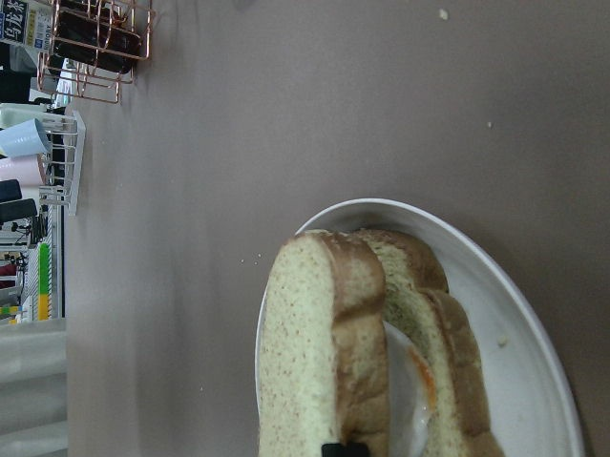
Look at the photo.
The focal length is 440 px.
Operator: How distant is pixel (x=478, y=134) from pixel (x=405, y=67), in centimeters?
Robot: 6.0 cm
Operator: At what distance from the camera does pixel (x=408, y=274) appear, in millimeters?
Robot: 196 mm
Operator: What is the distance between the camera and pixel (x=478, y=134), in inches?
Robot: 7.6 in
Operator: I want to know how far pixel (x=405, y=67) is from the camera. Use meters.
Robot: 0.229 m
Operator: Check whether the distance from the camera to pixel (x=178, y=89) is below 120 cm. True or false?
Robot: true
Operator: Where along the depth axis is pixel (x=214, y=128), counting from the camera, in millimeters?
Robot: 424 mm
